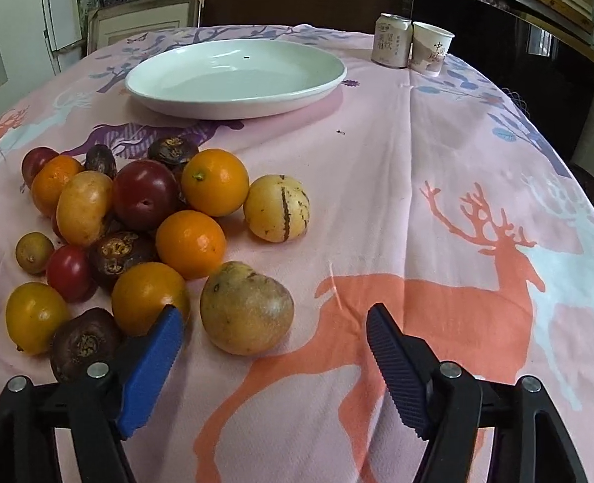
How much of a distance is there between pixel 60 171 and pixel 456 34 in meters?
1.264

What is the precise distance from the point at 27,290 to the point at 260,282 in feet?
0.384

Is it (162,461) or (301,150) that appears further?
(301,150)

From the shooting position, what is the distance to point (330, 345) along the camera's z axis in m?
0.136

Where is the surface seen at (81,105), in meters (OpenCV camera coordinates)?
(-0.281, -0.177, 0.299)

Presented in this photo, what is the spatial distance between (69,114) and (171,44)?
30.2cm

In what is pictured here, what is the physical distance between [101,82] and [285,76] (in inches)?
11.43

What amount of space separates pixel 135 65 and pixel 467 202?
1.722 feet

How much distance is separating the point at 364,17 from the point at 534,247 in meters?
1.166

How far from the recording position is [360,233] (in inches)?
7.21

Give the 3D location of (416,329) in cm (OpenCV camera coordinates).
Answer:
(6.0, 4.4, 14.1)

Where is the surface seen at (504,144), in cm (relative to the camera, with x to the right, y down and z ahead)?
(23.4, -10.4, 27.2)

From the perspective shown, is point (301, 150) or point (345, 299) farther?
point (301, 150)

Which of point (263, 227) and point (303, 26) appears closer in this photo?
point (263, 227)

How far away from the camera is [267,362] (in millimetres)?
128

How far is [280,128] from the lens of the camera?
0.857 feet

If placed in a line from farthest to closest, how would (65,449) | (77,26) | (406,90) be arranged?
(77,26) > (406,90) > (65,449)

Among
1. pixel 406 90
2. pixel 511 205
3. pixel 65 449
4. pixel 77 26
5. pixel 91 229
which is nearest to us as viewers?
pixel 65 449

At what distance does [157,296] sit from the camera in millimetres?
118

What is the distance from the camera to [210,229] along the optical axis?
0.474 ft

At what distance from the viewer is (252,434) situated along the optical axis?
4.11 inches

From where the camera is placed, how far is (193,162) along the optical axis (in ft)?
0.480

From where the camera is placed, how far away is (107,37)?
1.014 m
